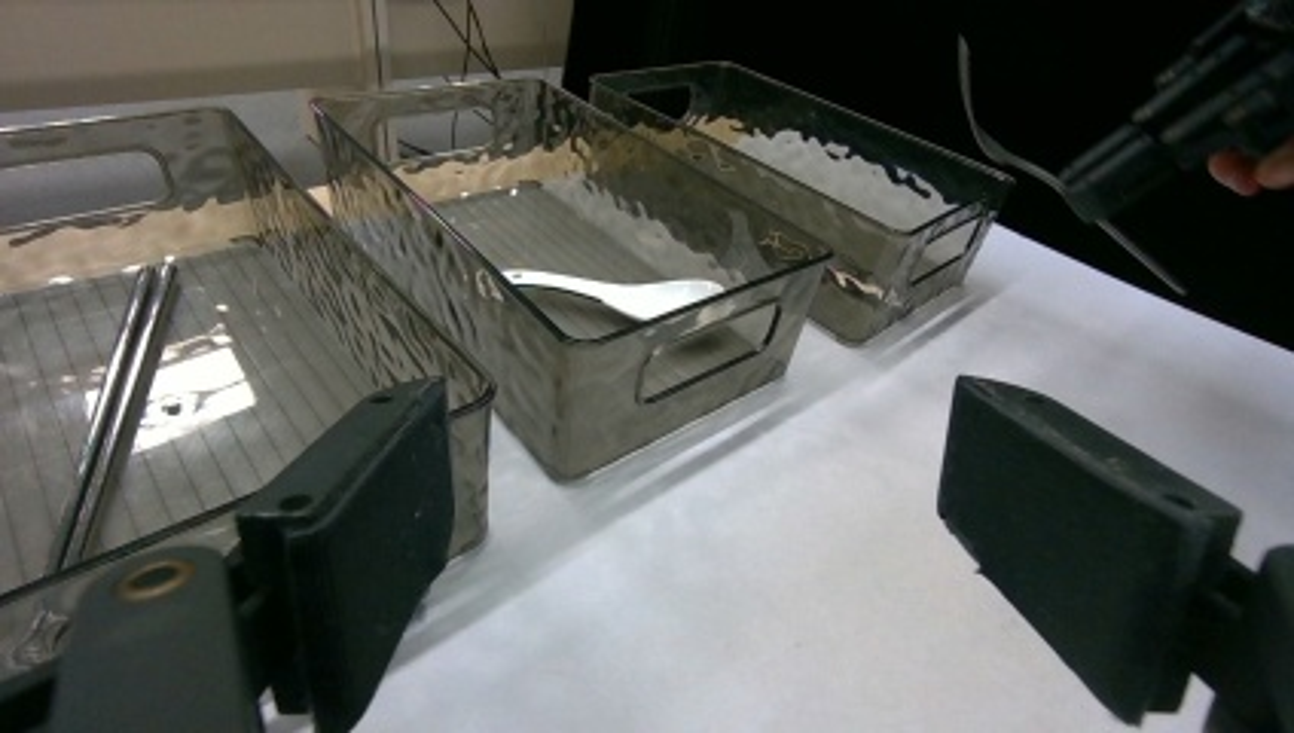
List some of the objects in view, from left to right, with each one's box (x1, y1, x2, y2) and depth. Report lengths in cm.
- transparent gray plastic bin: [0, 110, 494, 660], 32.9 cm
- transparent gray plastic bin: [314, 79, 830, 483], 45.3 cm
- white spoon: [504, 269, 723, 321], 36.7 cm
- transparent gray plastic bin: [589, 61, 1013, 345], 49.0 cm

